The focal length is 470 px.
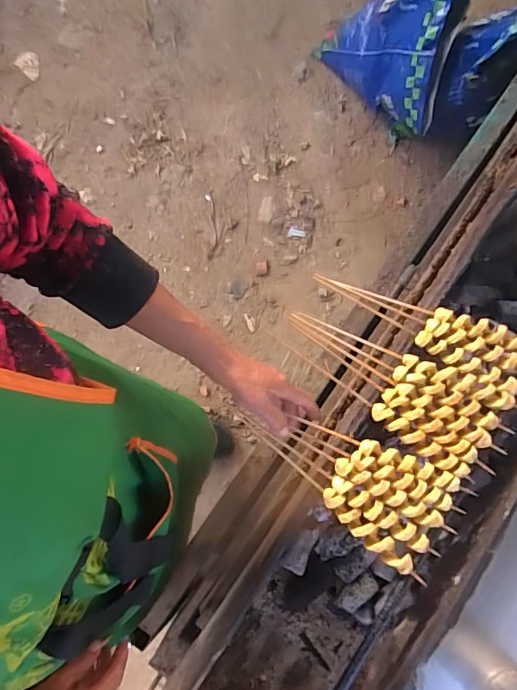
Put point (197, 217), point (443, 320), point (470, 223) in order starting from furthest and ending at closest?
point (197, 217) > point (470, 223) > point (443, 320)

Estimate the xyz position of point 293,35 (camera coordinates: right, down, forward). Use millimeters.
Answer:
(108, -951, 1512)

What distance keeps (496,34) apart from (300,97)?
1.945ft

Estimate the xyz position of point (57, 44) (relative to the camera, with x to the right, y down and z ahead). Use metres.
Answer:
(-0.591, -0.875, 1.428)

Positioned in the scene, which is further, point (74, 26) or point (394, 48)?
point (74, 26)

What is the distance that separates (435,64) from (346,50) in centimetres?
33.3

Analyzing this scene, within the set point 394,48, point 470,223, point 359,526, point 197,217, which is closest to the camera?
point 359,526

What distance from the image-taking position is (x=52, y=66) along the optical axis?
1434 mm

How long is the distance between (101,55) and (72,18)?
0.129m

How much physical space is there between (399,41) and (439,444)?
1047 mm

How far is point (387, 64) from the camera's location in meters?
1.232

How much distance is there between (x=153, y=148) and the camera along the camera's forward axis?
1.440m

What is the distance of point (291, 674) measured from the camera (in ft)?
1.855

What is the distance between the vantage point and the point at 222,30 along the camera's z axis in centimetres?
149.9

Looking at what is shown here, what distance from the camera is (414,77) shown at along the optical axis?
112.6 cm

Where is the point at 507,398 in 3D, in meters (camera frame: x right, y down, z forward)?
(0.290, 0.065, 0.548)

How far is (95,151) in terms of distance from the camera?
144.6cm

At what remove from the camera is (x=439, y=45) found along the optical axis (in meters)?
1.065

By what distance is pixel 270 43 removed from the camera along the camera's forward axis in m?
1.521

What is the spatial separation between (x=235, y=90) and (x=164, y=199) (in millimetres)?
397

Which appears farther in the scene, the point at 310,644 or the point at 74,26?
the point at 74,26

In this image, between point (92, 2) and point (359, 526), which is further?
point (92, 2)

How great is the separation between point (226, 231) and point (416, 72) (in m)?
0.626
